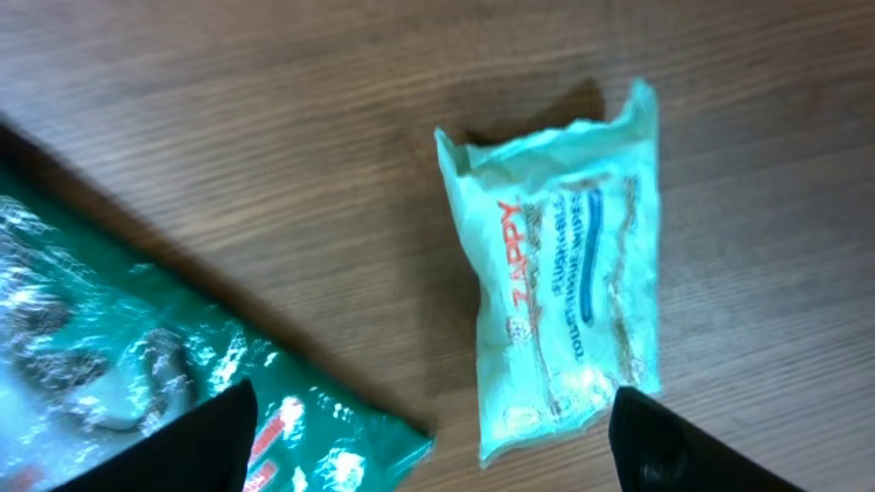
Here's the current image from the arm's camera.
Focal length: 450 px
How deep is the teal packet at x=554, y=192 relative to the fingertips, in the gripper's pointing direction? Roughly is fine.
Around 6 centimeters forward.
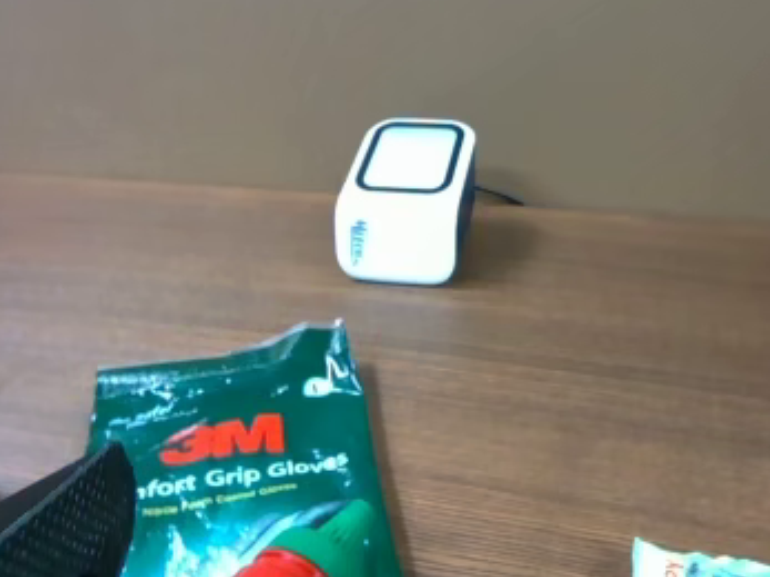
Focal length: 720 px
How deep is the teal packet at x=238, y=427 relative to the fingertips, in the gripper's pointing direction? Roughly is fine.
Around 21 centimeters forward.
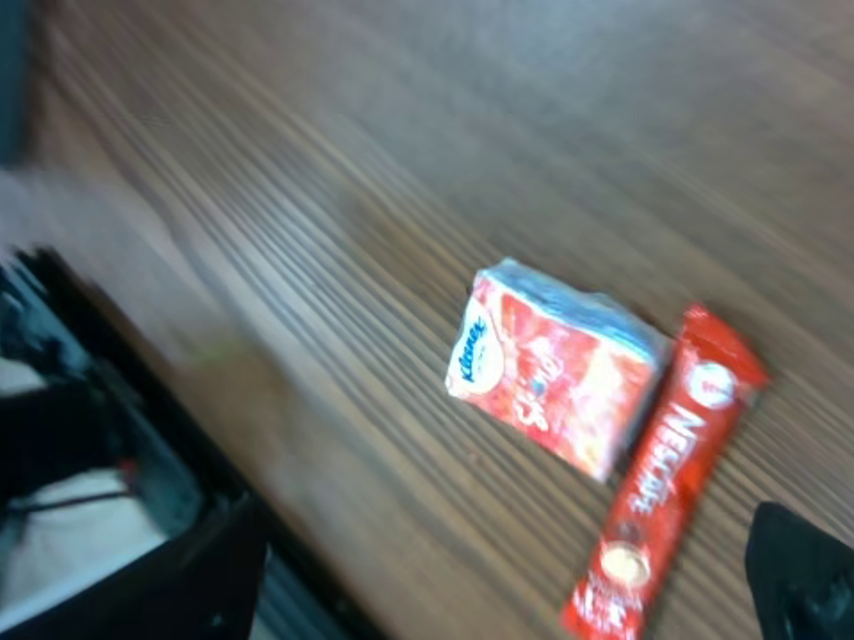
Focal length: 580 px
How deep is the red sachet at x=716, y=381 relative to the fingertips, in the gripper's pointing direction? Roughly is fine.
Around 9 centimeters forward.
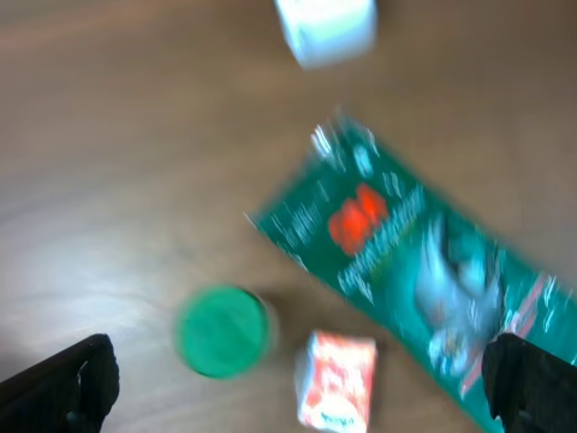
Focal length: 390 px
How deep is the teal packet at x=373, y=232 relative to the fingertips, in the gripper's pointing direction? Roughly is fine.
Around 23 centimeters forward.
